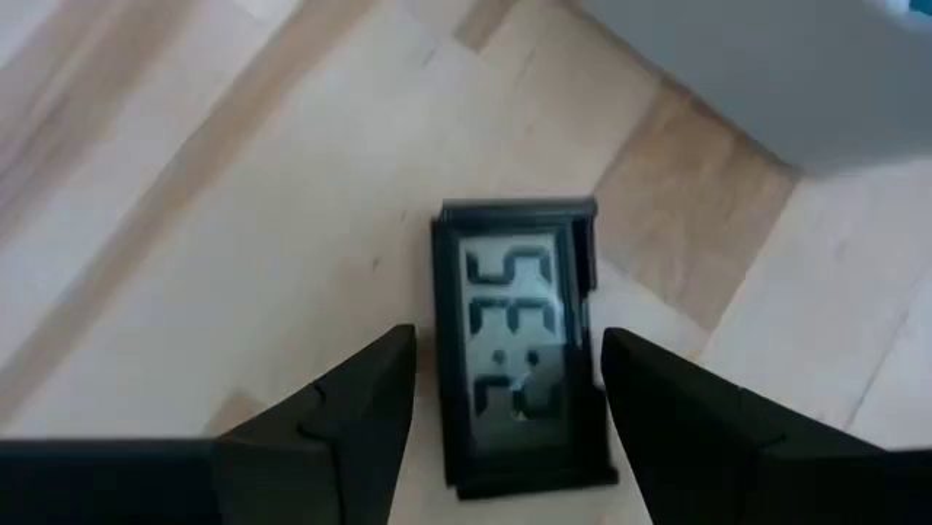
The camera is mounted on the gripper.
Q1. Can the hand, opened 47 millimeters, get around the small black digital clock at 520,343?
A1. yes

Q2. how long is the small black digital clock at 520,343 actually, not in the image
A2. ~63 millimeters

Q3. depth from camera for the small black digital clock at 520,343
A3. ~103 millimeters

